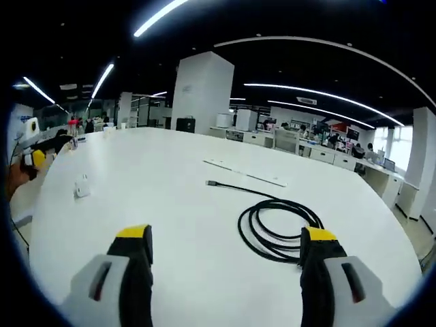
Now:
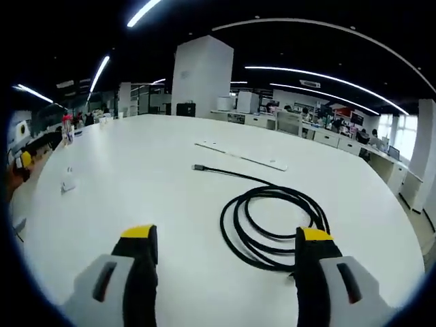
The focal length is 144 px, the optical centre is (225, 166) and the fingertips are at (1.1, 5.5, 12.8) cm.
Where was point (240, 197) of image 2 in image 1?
[252, 208]
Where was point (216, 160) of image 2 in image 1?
[225, 177]
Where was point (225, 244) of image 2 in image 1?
[244, 243]
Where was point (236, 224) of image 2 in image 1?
[252, 229]
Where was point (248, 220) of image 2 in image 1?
[260, 226]
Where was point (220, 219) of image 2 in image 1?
[237, 225]
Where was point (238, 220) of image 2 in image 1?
[252, 226]
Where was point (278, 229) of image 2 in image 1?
[285, 232]
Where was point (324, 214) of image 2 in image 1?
[321, 222]
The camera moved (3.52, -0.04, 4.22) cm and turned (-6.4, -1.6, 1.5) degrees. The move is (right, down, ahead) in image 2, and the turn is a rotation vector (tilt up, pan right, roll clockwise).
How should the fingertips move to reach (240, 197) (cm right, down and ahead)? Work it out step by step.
Same point in image 1: (252, 208)
Lens distortion: too large to triangulate
Depth by eye ~ 21.8 cm
Right of the camera = (x - centre x) * depth / focal length = (240 - 225) * 21.8 / 144 = 2.3 cm
Down from the camera = (y - centre y) * depth / focal length = (197 - 166) * 21.8 / 144 = 4.7 cm
Offset = (right, down, depth) - fingertips = (2.3, 4.7, 21.8) - (1.1, 5.5, 12.8) = (1.2, -0.8, 9.0) cm
Between the fingers? no
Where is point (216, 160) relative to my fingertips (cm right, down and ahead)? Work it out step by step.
Same point in image 1: (225, 177)
Lens distortion: small
With the camera's turn undone = (225, 177) rotated by (6.4, 1.6, -1.5) degrees = (229, 161)
Parallax in x = 229 - 216 = 13 px
Pixels from centre = 229 - 225 = 4 px
Depth = (focal length * move right - pixels from centre * move ahead) / parallax = (144 * 3.52 - 4 * 4.22) / 13 = (506.88 - 16.88) / 13 = 490 / 13 = 37.7 cm
Right of the camera = (x - centre x) * depth / focal length = (216 - 225) * 37.7 / 144 = -2.4 cm
Down from the camera = (y - centre y) * depth / focal length = (160 - 166) * 37.7 / 144 = -1.6 cm
Offset = (right, down, depth) - fingertips = (-2.4, -1.6, 37.7) - (1.1, 5.5, 12.8) = (-3.5, -7.1, 24.9) cm
Between the fingers? no
